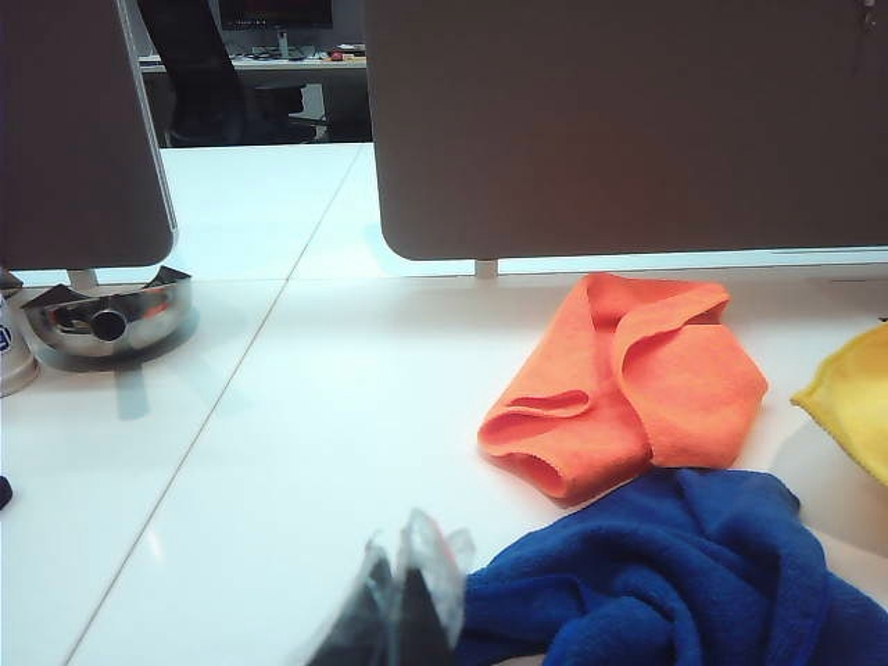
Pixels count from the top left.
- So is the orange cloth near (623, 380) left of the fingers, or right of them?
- Right.
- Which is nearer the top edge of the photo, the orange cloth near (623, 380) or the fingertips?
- The orange cloth near (623, 380).
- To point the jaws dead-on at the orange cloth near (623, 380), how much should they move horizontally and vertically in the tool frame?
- Right: 0.109 m; down: 0.131 m.
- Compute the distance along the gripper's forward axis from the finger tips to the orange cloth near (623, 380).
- 0.258 m.
